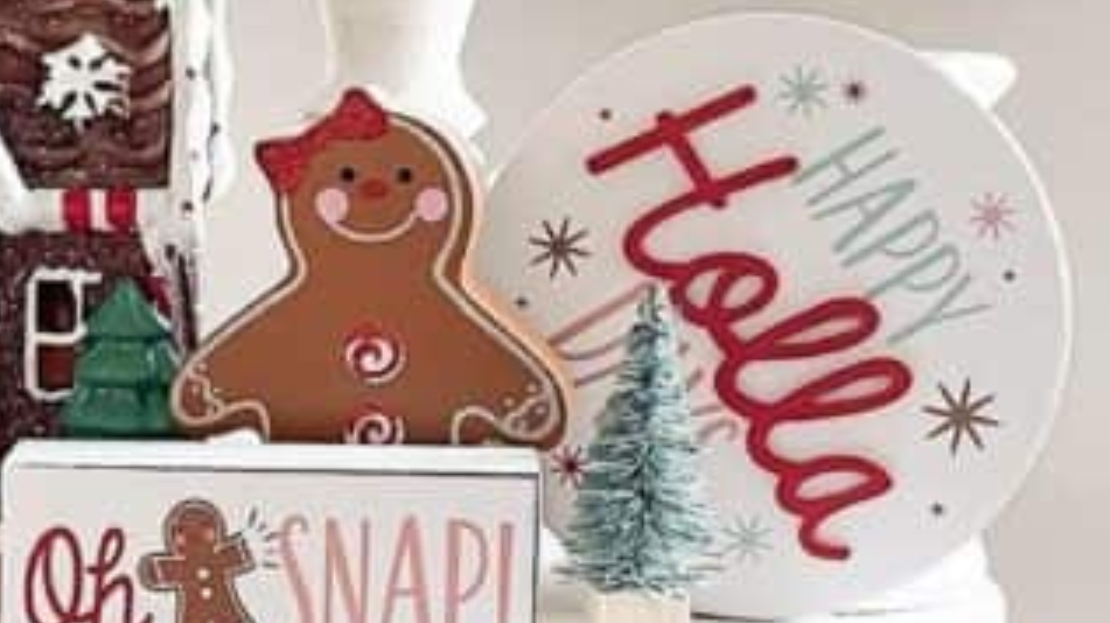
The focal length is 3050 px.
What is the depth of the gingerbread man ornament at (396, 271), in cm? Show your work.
Edge pixels: (179, 379), (565, 382)
Physical size ≈ 9.4 cm
Apparent size = sqrt((565 - 179)^2 + (382 - 379)^2) = 386 px
Distance = focal length * physical size / apparent size = 3050 * 9.4 / 386 = 74.3 cm
